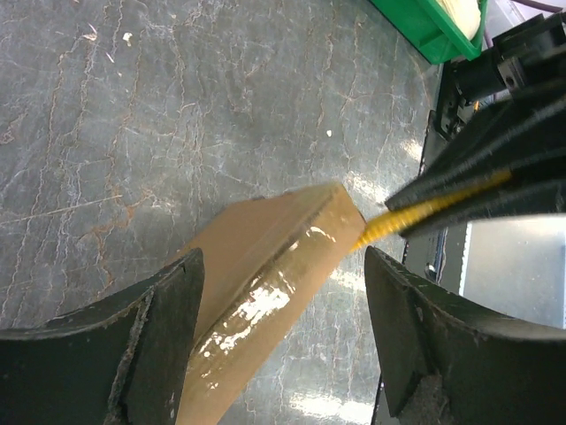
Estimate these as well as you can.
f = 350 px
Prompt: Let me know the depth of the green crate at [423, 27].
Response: 44.1 centimetres

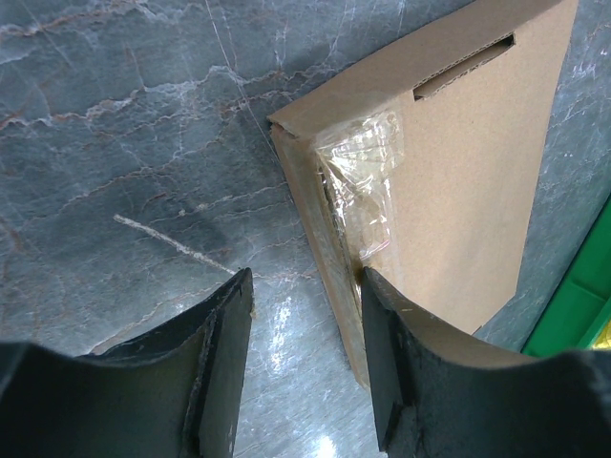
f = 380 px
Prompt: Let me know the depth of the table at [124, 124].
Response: 10.6 centimetres

